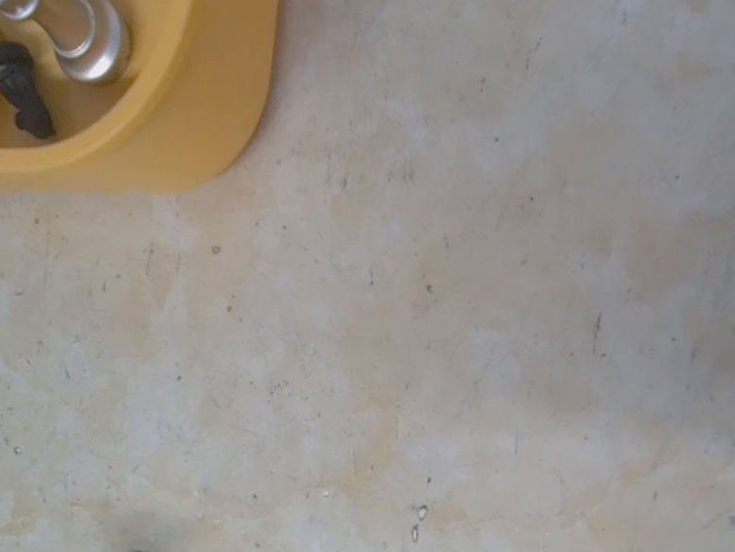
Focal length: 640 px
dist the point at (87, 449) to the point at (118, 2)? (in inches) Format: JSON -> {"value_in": 6.2}
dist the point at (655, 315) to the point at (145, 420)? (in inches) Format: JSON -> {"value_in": 7.2}
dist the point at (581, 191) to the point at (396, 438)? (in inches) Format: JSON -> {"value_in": 3.7}
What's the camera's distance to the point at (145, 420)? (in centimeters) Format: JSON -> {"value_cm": 24.2}
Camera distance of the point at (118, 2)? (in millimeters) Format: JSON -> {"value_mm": 264}
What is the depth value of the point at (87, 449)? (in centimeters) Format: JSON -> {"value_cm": 24.9}
